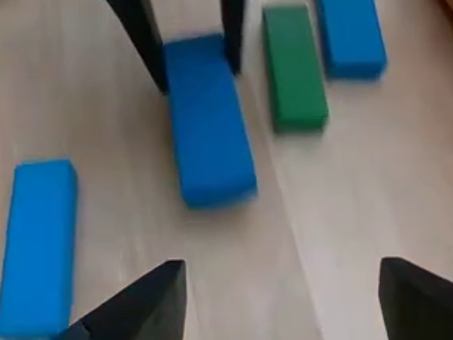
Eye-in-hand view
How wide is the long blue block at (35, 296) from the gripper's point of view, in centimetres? 2.6 centimetres
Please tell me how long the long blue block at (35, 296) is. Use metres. 0.075 metres
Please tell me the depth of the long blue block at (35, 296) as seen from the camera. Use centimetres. 18.2 centimetres
